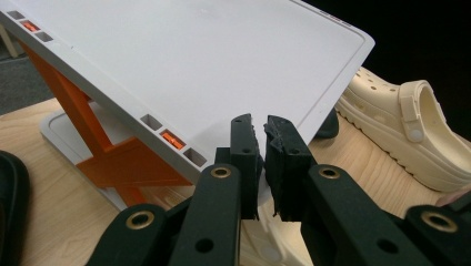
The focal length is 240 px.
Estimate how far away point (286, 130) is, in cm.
9.2
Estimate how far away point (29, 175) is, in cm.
24.6
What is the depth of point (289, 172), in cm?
7.9
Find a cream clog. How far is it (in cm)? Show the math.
Position in the image: (394, 111)
Endpoints: (389, 154), (436, 101)
Apparent size = √((436 - 389)² + (154 - 101)²) = 71 px
Real size ≈ 12.0 cm
Distance from the camera = focal length × real size / apparent size = 240 × 12.0 / 71 = 40.6 cm
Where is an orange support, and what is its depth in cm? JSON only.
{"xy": [124, 167], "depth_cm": 15.9}
